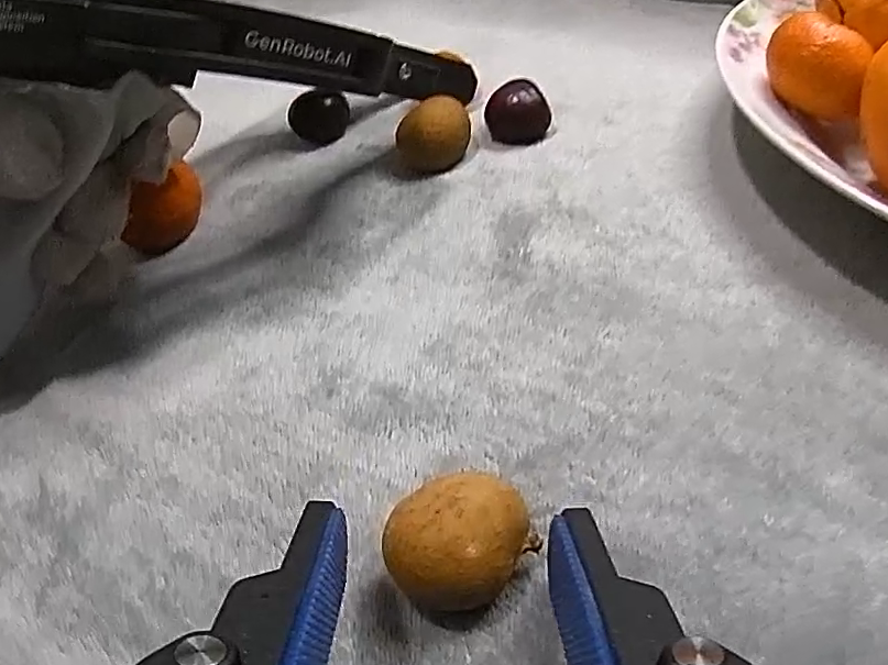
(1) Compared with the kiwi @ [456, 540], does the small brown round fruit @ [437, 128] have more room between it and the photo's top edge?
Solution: no
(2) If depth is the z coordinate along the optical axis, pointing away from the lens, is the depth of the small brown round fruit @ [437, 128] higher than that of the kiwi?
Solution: yes
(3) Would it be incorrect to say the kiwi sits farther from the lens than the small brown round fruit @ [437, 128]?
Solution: yes
